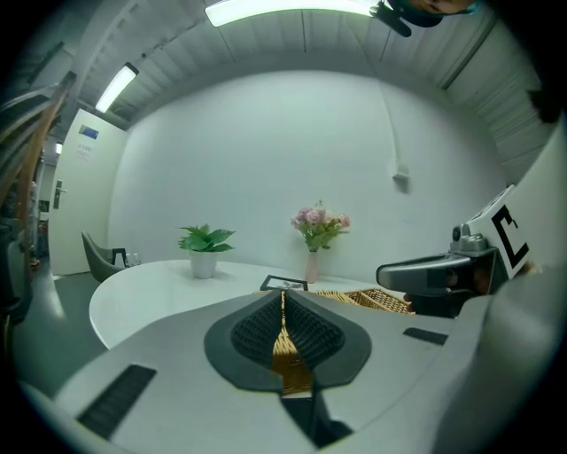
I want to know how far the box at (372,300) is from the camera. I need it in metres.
0.237
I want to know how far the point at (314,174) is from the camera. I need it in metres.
0.657
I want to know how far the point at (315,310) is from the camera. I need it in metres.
0.071
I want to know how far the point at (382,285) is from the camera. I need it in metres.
0.133
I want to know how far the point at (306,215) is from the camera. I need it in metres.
0.474
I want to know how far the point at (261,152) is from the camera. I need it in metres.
0.706
